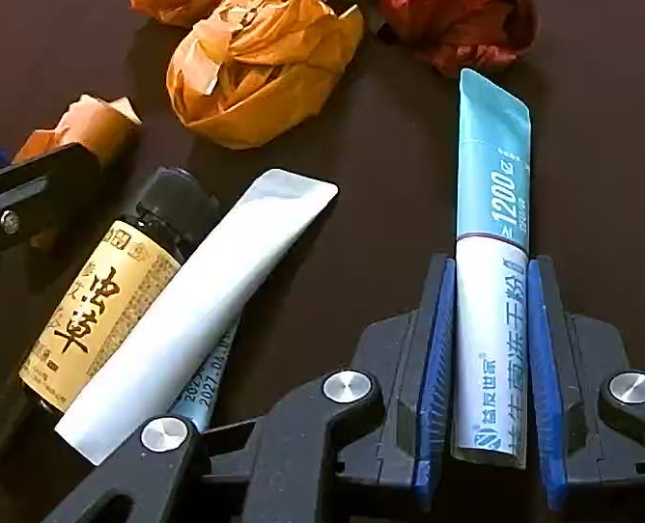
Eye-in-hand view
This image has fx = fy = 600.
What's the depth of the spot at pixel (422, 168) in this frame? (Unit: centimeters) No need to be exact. ~15 centimeters
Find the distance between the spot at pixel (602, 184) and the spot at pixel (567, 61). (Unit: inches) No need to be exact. ~2 inches
